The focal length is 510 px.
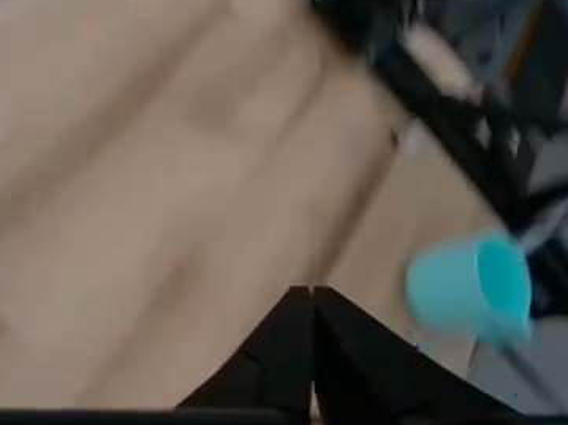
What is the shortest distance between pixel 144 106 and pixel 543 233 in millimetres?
562

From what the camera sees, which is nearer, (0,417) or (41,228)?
(0,417)

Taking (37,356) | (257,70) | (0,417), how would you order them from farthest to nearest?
(257,70)
(37,356)
(0,417)

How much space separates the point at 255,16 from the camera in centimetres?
59.3

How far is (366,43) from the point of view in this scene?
0.682 m

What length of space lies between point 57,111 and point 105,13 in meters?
0.121

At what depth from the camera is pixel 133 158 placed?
0.439 meters

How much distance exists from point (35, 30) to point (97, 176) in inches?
5.37

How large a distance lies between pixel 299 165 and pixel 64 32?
0.851ft

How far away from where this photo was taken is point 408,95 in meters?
0.713

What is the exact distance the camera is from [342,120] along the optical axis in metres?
0.625

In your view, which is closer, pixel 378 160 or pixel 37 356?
pixel 37 356

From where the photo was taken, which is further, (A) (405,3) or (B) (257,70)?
(A) (405,3)

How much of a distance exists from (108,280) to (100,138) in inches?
4.84

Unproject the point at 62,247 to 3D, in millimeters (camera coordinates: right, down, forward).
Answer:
(-167, 26, 379)

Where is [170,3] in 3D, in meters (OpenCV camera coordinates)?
(-0.117, -0.213, 0.525)

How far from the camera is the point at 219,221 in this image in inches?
18.46

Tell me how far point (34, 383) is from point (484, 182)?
24.44 inches

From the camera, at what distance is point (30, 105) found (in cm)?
40.3

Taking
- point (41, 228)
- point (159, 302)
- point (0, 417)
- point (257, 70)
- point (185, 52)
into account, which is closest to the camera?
point (0, 417)

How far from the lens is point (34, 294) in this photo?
0.355m

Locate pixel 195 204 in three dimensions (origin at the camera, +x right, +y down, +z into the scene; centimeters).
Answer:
(-8.0, -0.7, 45.9)

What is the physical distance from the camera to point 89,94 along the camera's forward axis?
437mm
